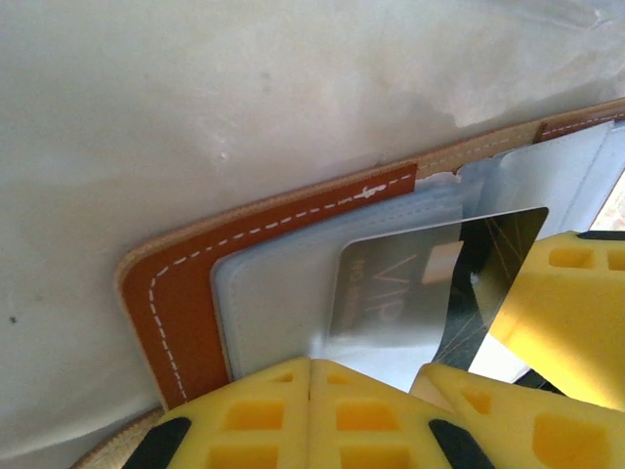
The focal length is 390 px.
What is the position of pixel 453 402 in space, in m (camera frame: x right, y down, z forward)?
(0.027, 0.030, 0.070)

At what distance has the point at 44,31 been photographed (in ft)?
0.123

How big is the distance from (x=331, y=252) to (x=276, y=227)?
0.045ft

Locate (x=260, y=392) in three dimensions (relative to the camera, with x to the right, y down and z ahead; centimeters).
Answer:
(-0.9, 2.9, 7.3)

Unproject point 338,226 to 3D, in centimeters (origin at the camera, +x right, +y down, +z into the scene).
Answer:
(0.6, -0.2, 7.0)

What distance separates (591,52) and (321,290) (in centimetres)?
9.2

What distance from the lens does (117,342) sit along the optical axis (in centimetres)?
6.4

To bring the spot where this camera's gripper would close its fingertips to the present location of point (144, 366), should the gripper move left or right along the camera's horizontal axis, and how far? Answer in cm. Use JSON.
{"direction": "left", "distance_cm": 3.0}

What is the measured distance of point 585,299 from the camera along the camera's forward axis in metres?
0.095

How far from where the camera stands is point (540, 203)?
0.375ft

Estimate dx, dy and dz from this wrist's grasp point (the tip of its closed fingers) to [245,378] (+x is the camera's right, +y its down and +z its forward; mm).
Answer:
(-13, -6, -15)

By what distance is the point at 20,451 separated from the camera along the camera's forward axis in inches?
2.55

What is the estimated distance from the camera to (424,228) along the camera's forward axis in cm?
8.0

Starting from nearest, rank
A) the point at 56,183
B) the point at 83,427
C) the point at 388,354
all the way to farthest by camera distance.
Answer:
the point at 56,183
the point at 83,427
the point at 388,354

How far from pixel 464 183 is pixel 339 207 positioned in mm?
36

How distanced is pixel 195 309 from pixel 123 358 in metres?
0.017

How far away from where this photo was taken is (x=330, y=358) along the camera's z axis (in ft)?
0.301

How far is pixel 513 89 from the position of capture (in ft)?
0.284

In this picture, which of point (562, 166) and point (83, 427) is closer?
point (83, 427)

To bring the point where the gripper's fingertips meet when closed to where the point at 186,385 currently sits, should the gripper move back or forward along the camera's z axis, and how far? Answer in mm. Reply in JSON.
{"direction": "back", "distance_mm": 23}

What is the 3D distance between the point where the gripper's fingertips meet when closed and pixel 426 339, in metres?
0.035

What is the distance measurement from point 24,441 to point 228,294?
42 millimetres

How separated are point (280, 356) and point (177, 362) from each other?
0.023 metres

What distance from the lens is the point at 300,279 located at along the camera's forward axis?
0.072m

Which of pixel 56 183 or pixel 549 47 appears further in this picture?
pixel 549 47

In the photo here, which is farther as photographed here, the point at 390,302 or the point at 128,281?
the point at 390,302

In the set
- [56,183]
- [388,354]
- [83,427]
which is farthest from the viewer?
[388,354]
